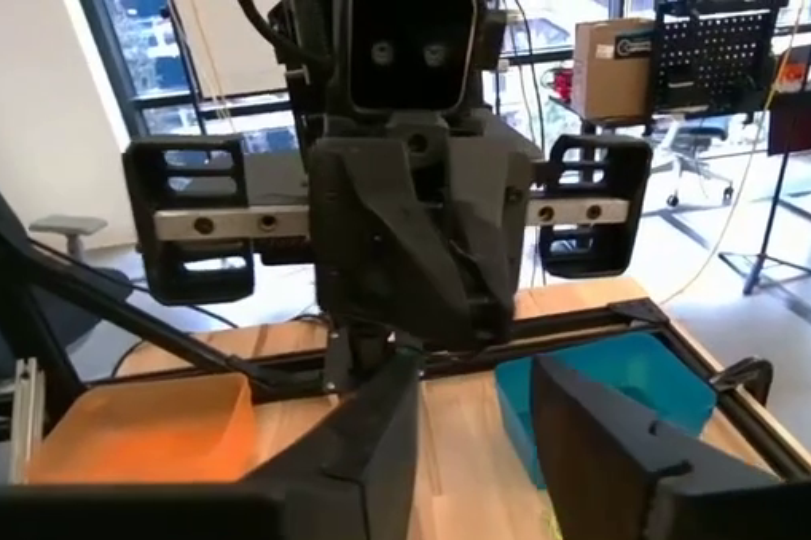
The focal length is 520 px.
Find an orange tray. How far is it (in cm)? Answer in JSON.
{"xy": [153, 421], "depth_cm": 57.0}
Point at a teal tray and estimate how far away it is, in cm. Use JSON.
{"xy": [657, 376], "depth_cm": 55.9}
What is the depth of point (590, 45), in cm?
202.2
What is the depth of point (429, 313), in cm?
13.4
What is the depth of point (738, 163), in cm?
326.8
